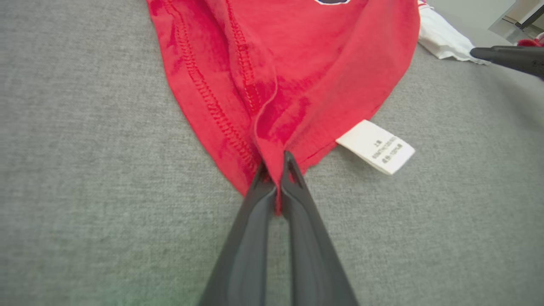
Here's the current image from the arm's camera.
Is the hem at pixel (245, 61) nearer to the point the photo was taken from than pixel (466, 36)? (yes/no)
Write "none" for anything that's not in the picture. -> yes
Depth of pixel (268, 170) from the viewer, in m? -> 0.089 meters
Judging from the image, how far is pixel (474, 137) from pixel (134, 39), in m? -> 0.243 meters
